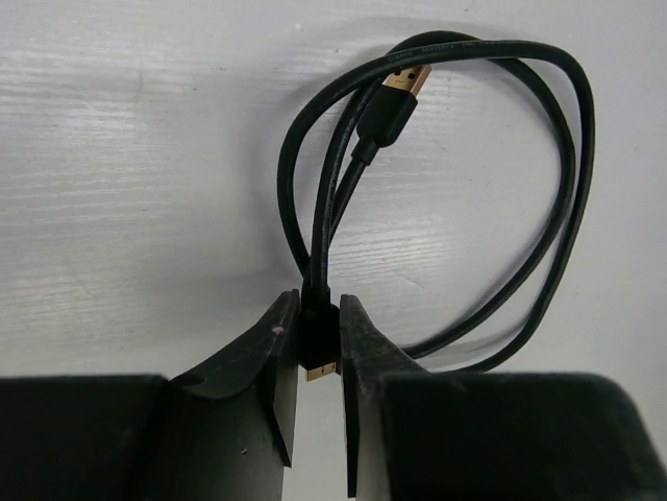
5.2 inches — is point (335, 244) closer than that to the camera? no
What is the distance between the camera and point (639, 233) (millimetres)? 222 millimetres
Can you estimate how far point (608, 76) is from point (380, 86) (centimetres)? 12.1 centimetres
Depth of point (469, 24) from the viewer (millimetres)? 160 millimetres
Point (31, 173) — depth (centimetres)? 13.3 centimetres
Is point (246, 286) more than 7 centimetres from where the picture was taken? yes
